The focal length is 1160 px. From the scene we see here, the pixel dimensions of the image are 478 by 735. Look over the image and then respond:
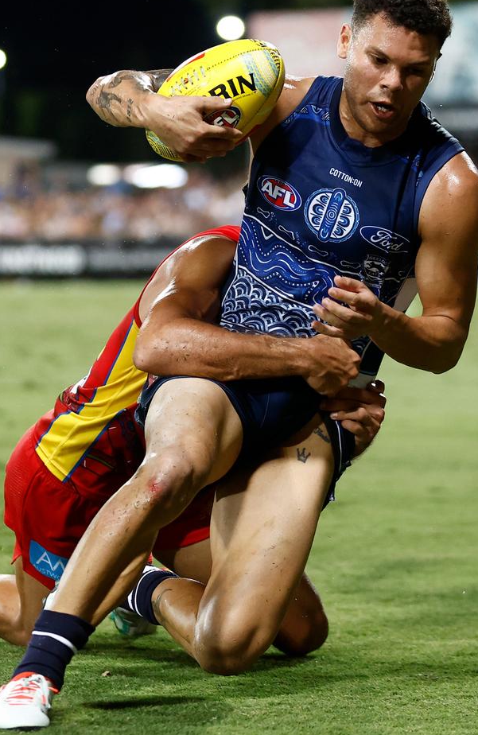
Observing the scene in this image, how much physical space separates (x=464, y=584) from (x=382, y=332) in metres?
2.03

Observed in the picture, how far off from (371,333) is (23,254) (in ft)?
68.9

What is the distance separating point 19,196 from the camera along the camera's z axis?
97.6ft

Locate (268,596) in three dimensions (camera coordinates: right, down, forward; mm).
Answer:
(95, 736, 3748)

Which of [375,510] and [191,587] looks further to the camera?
[375,510]

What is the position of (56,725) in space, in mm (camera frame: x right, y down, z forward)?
(-515, 1010, 3296)

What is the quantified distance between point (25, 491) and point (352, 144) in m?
1.81

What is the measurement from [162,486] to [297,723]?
823 millimetres

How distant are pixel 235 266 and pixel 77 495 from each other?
1.09 meters

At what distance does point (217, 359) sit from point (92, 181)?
40.8 m

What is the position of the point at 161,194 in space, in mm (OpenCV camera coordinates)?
(-2175, -4826, 32450)

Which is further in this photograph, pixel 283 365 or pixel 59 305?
pixel 59 305

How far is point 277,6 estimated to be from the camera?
41.2m

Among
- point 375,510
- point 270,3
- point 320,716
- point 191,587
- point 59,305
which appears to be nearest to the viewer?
point 320,716

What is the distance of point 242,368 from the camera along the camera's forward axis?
3.75 meters

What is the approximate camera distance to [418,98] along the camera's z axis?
3.85 m

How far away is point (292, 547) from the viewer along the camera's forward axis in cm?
381

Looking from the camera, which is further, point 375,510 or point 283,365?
point 375,510

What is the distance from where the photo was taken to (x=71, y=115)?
44530 mm

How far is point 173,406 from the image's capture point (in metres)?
3.60

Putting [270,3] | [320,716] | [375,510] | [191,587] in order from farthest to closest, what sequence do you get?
[270,3] → [375,510] → [191,587] → [320,716]

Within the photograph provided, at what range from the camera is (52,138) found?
44693 millimetres

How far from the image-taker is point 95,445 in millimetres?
4378
